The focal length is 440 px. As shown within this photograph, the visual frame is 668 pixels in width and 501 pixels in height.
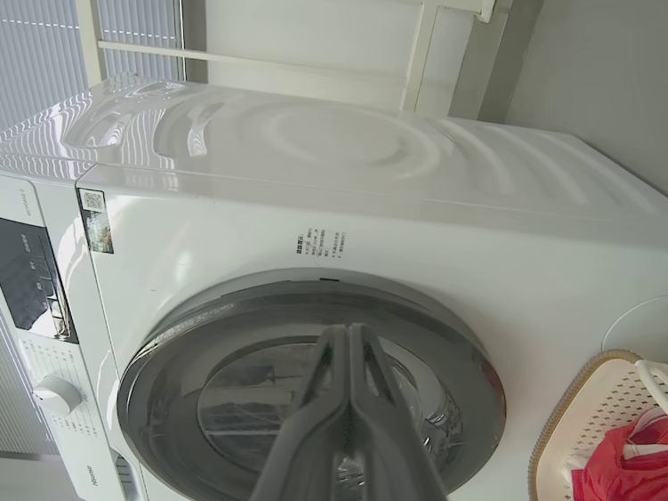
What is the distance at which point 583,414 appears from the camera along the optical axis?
1.742 ft

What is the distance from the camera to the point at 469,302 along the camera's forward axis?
44.8 centimetres

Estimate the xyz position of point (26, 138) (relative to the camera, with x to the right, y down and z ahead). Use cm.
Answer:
(-32.5, -11.8, 45.1)

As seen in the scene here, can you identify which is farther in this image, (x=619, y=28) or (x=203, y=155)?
(x=619, y=28)

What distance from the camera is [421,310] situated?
40.7 cm

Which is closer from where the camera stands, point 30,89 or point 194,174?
point 194,174

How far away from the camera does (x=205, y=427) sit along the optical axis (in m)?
0.55

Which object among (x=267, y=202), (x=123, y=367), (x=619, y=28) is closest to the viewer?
(x=267, y=202)

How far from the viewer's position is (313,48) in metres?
1.07

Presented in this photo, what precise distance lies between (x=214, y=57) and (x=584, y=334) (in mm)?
981

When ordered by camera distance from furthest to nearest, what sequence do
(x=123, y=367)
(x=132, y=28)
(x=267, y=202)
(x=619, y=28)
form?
1. (x=132, y=28)
2. (x=619, y=28)
3. (x=123, y=367)
4. (x=267, y=202)

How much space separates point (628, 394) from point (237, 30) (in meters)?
1.05

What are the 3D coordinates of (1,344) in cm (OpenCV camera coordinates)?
(-119.2, 33.6, 150.6)

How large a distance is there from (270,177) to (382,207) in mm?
116

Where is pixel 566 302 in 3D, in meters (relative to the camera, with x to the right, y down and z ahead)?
(0.239, 0.053, 0.450)

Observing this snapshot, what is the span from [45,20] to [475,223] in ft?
3.69

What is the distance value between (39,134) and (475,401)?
1.829ft

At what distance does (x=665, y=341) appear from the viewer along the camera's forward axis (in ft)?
1.57

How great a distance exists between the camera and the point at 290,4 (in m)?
1.02

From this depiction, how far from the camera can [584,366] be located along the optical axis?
503 mm

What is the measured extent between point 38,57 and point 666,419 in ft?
4.59

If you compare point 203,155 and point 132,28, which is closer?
point 203,155

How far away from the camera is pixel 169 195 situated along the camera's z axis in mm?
390
